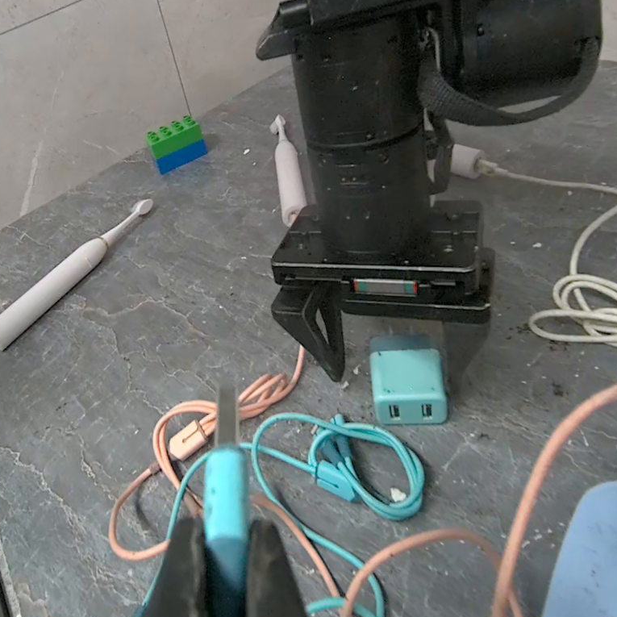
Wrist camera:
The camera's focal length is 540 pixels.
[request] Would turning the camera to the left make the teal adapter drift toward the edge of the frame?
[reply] yes
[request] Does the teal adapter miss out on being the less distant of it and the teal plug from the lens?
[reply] yes
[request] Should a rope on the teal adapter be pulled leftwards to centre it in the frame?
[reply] yes
